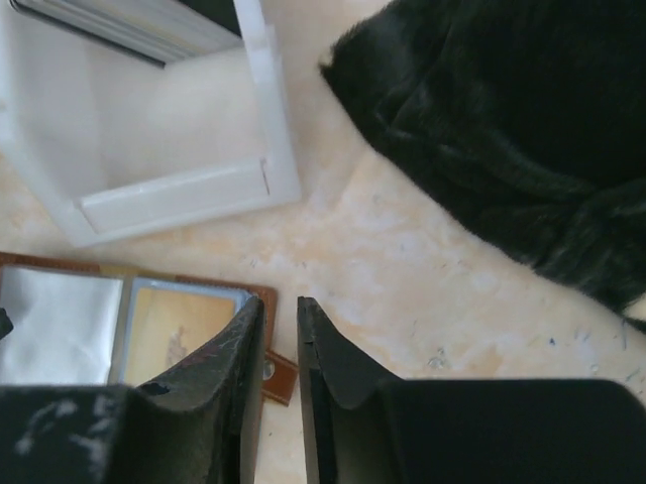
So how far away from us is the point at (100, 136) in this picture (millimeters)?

252 mm.

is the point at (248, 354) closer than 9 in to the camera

Yes.

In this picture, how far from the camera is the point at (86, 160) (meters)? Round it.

0.23 m.

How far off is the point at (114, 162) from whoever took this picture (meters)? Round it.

0.25 m.

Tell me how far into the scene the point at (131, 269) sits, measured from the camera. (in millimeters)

241 mm.

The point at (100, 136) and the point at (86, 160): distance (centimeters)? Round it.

3 cm.

